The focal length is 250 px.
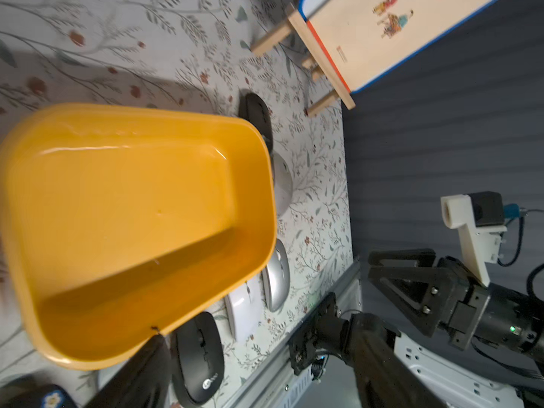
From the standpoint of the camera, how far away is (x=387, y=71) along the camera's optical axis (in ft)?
1.455

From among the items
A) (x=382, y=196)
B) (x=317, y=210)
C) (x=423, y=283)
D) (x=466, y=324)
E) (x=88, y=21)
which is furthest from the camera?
(x=382, y=196)

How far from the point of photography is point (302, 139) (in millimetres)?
508

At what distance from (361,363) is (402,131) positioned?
67.9 centimetres

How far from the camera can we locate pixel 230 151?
0.320m

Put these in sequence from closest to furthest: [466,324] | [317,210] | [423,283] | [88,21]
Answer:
[88,21], [466,324], [423,283], [317,210]

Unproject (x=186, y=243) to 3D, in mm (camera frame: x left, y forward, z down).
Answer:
(97, 278, 41)

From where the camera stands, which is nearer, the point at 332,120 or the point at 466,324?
the point at 466,324

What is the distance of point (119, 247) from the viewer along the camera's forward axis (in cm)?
22.3

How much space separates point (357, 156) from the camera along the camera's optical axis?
73.3 cm

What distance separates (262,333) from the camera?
399 mm

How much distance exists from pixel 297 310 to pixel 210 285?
0.931 feet

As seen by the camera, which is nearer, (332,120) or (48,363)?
(48,363)

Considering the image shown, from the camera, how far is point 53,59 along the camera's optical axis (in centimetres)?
18.8

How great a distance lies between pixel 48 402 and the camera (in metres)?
0.169

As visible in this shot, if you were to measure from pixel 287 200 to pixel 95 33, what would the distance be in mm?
288

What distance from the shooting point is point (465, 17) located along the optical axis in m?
0.386

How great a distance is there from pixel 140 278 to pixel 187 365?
100mm

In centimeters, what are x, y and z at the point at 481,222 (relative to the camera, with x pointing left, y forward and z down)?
(-20.5, 25.9, 1.7)

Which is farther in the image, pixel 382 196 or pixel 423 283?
pixel 382 196

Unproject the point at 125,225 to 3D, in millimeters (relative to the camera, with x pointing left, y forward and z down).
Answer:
(136, 226, 19)

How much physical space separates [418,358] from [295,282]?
22.4cm

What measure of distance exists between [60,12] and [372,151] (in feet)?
2.235
